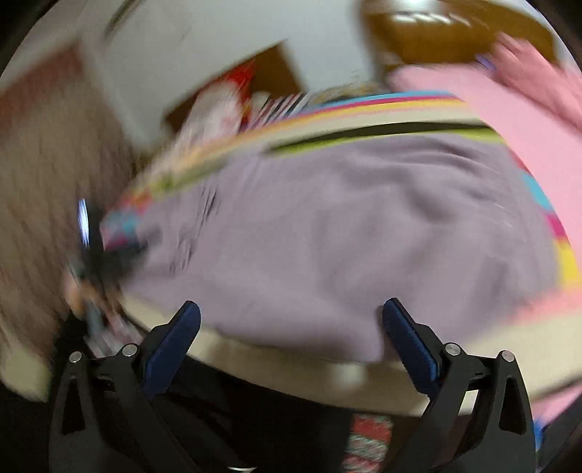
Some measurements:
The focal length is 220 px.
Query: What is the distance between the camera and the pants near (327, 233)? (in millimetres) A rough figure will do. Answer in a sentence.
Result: Measured from the camera, the pants near (327, 233) are 199 mm away.
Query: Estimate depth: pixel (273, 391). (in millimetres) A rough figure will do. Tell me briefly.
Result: Pixel (273, 391) has a depth from the camera of 145 mm.
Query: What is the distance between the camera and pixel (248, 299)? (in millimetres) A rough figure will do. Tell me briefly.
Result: By my estimate, pixel (248, 299) is 188 mm from the camera.
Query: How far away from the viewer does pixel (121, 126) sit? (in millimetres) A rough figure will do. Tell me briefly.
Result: Pixel (121, 126) sits 1771 mm from the camera.
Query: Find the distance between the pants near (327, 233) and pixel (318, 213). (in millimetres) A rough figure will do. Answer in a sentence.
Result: distance from the pants near (327, 233) to pixel (318, 213) is roughly 32 mm
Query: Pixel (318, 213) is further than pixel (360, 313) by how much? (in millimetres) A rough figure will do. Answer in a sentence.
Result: The front-to-back separation from pixel (360, 313) back to pixel (318, 213) is 83 mm.
